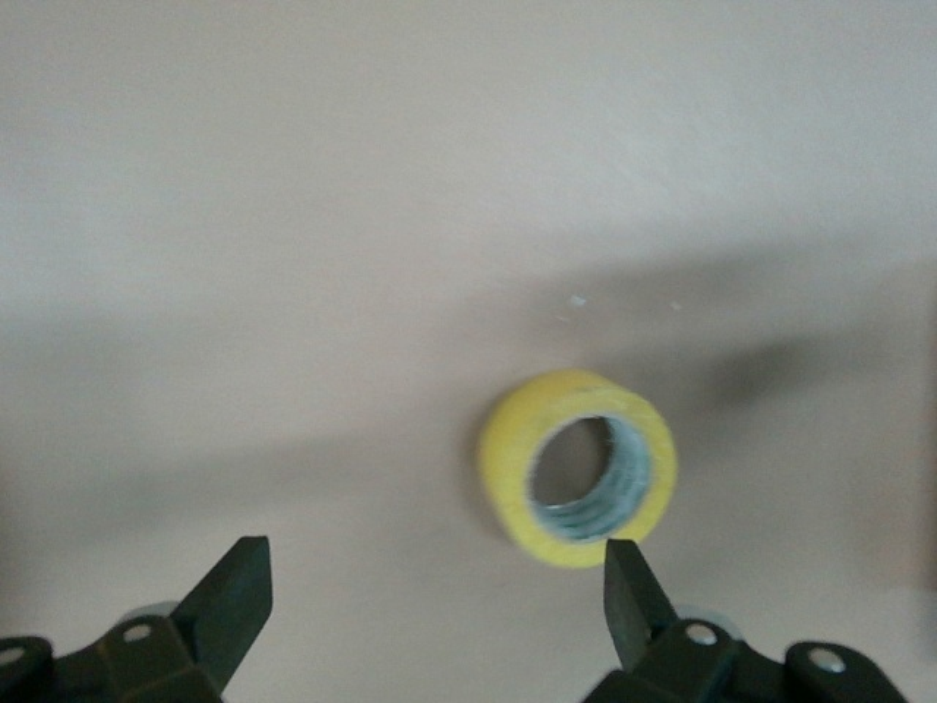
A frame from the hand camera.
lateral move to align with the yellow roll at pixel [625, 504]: 10.3 centimetres right
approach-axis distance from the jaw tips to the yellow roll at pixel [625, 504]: 17.9 centimetres
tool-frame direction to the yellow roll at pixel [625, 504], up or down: down
